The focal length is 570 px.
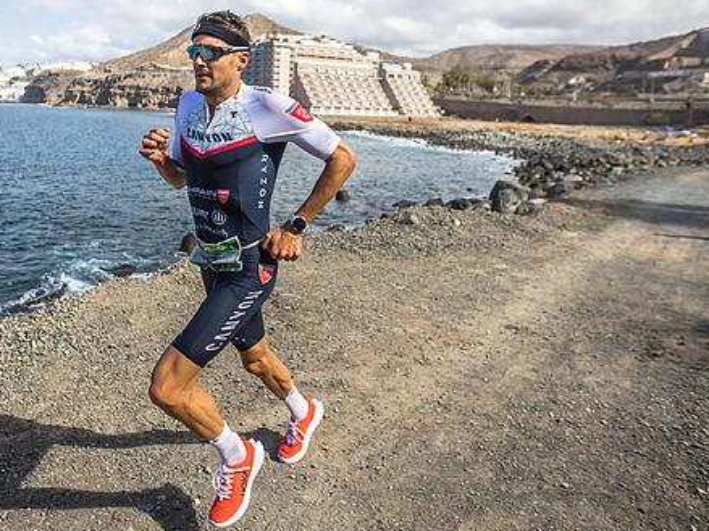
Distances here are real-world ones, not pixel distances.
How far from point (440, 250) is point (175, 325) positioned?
661 cm

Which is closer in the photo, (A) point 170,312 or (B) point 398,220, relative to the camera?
(A) point 170,312

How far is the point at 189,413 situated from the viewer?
368 cm

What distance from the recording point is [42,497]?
4.13 meters

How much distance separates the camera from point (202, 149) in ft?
12.3

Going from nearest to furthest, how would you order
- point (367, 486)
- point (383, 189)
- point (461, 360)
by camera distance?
point (367, 486), point (461, 360), point (383, 189)

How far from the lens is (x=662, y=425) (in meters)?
5.94

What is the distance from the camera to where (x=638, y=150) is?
49.1 m

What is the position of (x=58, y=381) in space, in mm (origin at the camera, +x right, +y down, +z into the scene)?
(-3328, 1315, 5953)

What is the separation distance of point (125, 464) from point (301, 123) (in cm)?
323

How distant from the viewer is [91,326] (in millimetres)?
7411

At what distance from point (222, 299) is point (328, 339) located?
12.7ft

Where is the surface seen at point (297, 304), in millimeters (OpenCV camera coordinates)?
(-914, 598, 8791)

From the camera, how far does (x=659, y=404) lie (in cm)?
639

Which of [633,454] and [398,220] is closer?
[633,454]

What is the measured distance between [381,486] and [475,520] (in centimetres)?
72

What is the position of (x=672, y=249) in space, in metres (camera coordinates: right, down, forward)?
(6.84, -0.38, 13.79)

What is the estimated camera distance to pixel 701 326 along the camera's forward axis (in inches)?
348

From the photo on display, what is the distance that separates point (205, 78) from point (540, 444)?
426cm

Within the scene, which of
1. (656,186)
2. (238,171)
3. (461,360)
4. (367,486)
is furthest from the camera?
(656,186)

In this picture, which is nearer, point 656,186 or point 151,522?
point 151,522

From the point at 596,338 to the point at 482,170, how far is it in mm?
41772

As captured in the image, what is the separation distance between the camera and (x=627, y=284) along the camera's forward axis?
10811 millimetres
